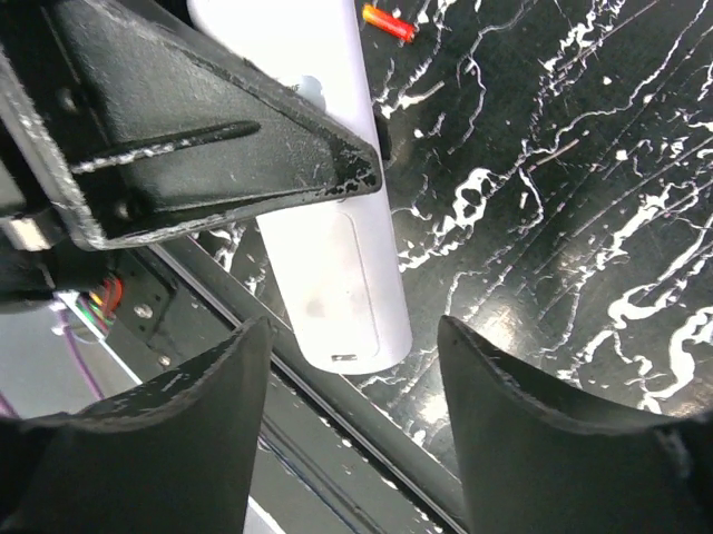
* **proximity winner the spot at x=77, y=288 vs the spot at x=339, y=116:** the spot at x=339, y=116
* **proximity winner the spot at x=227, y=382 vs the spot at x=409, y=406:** the spot at x=227, y=382
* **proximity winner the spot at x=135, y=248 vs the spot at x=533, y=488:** the spot at x=533, y=488
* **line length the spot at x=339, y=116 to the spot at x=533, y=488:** 0.099 metres
